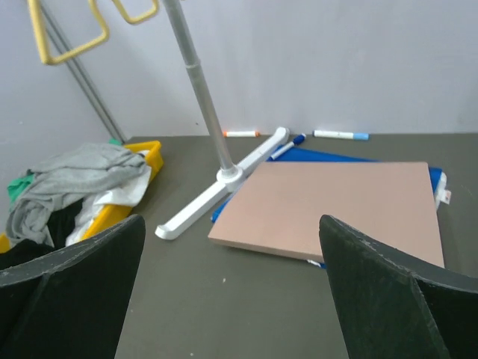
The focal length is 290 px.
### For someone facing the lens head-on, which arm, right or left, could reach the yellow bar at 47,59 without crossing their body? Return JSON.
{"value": "right"}

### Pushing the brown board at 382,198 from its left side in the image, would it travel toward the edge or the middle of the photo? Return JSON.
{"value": "the edge"}

